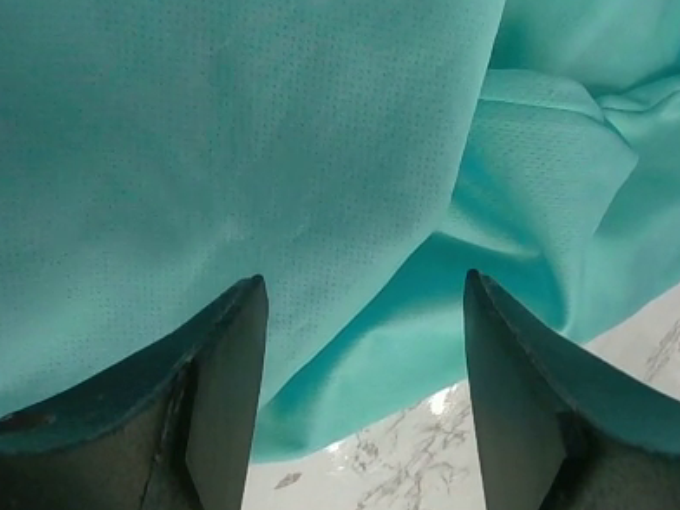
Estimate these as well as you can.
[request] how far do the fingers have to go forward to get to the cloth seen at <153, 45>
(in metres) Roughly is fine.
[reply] 0.03 m more.
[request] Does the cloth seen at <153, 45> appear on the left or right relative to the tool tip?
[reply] left
